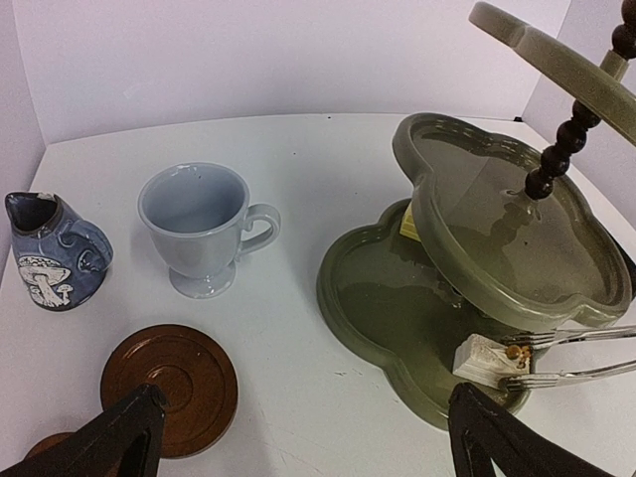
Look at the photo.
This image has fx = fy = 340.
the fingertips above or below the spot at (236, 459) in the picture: above
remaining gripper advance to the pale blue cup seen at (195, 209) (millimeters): 210
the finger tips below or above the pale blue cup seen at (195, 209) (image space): below
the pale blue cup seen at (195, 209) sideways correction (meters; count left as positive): 0.102
